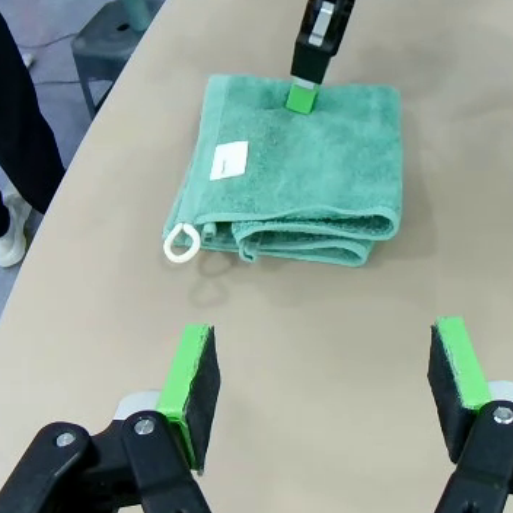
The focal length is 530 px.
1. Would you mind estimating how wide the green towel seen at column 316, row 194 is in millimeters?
173 mm.
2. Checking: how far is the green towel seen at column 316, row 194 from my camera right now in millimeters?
392 mm.
